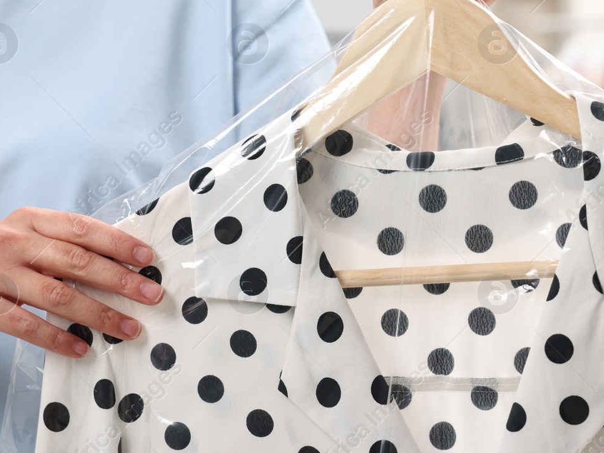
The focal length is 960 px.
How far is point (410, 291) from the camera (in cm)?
59.1
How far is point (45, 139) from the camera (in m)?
0.682
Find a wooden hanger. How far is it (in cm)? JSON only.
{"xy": [455, 57], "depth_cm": 55.4}
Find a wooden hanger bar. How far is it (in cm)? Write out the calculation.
Position in the image: (448, 274)
Endpoints: (340, 280), (556, 266)
Size in the image = √((556 − 340)² + (280 − 266)²) = 216 px
Real size ≈ 12.9 cm
Depth = focal length × real size / size in the image = 960 × 12.9 / 216 = 57.3 cm
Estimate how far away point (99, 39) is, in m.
0.724
